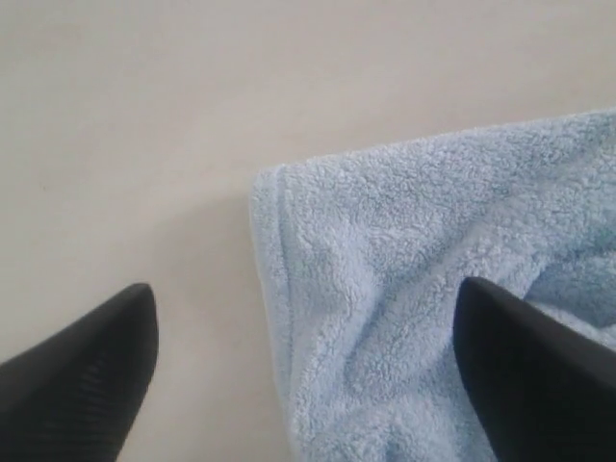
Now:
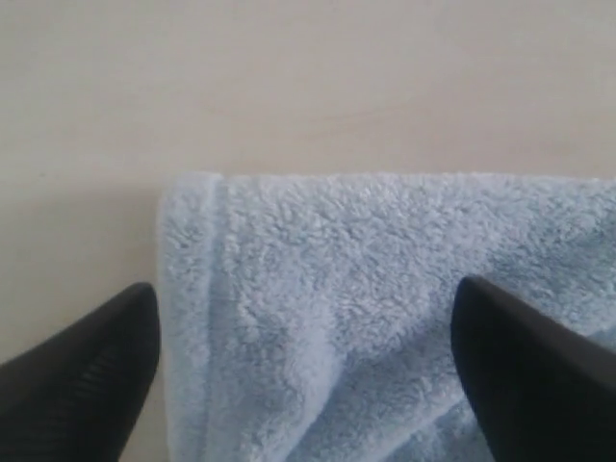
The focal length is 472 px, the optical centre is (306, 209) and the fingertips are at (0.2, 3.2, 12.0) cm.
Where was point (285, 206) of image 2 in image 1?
[321, 169]
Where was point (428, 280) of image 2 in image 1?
[438, 210]
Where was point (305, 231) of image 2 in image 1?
[333, 180]
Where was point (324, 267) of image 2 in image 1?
[354, 206]
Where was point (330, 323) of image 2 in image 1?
[367, 249]
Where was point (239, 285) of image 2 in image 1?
[296, 220]
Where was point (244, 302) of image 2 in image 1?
[301, 232]
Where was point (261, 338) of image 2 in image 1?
[316, 258]
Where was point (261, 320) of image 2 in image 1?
[313, 244]
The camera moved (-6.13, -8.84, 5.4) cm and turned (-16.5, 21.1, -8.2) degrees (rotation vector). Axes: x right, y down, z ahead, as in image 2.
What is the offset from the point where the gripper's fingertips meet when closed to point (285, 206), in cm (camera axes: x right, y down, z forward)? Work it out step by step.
In image 1: (321, 169)
Lens distortion: small
Corrected for the turn = (321, 169) rotated by (16.5, -21.1, 8.2) degrees = (152, 6)
Parallax in y = 6 − 206 = -200 px
Pixels from centre = 6 − 209 = -203 px
Depth = (focal length × move down − pixels from centre × move ahead) / parallax = (472 × (-8.84) − (-203) × 5.4) / (-200) = (-4172.48 − (-1096.2)) / (-200) = -3076.28 / (-200) = 15.4 cm
Right of the camera = (x − centre x) × depth / focal length = (285 − 306) × 15.4 / 472 = -0.7 cm
Down from the camera = (y − centre y) × depth / focal length = (206 − 209) × 15.4 / 472 = -0.1 cm
Offset = (right, down, depth) − fingertips = (-0.7, -0.1, 15.4) − (0.2, 3.2, 12.0) = (-0.9, -3.3, 3.4) cm
Would the fingertips close on that exact spot? no
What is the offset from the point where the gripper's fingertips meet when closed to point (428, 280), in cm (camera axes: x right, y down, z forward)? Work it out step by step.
In image 1: (438, 210)
Lens distortion: small
Corrected for the turn = (438, 210) rotated by (16.5, -21.1, 8.2) degrees = (270, 78)
Parallax in y = 78 − 280 = -202 px
Pixels from centre = 78 − 209 = -131 px
Depth = (focal length × move down − pixels from centre × move ahead) / parallax = (472 × (-8.84) − (-131) × 5.4) / (-202) = (-4172.48 − (-707.4)) / (-202) = -3465.08 / (-202) = 17.2 cm
Right of the camera = (x − centre x) × depth / focal length = (428 − 306) × 17.2 / 472 = 4.4 cm
Down from the camera = (y − centre y) × depth / focal length = (280 − 209) × 17.2 / 472 = 2.6 cm
Offset = (right, down, depth) − fingertips = (4.4, 2.6, 17.2) − (0.2, 3.2, 12.0) = (4.2, -0.6, 5.2) cm
Would the fingertips close on that exact spot? no
